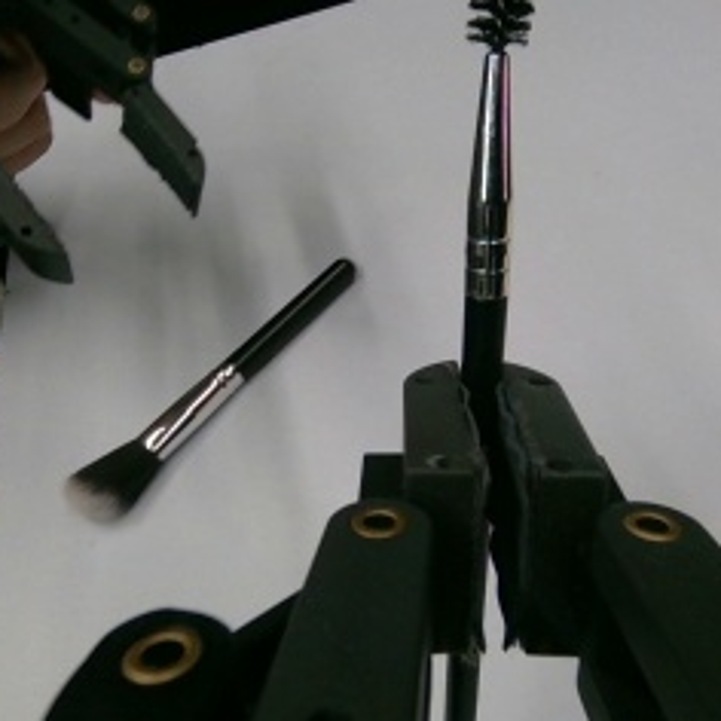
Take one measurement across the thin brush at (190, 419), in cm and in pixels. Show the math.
Actual size ≈ 12.0 cm
Opposite edges: (82, 508), (316, 317)
Size in pixels = √((316 − 82)² + (508 − 317)²) = 302 px
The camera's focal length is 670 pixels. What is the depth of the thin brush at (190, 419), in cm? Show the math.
Distance = focal length × actual size ÷ size in pixels = 670 × 12.0 ÷ 302 = 26.6 cm
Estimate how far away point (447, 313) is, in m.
0.29
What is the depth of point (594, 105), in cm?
36.1
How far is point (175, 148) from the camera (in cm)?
22.0
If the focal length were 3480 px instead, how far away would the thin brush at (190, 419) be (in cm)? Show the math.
Distance = focal length × actual size ÷ size in pixels = 3480 × 12.0 ÷ 302 = 138.3 cm
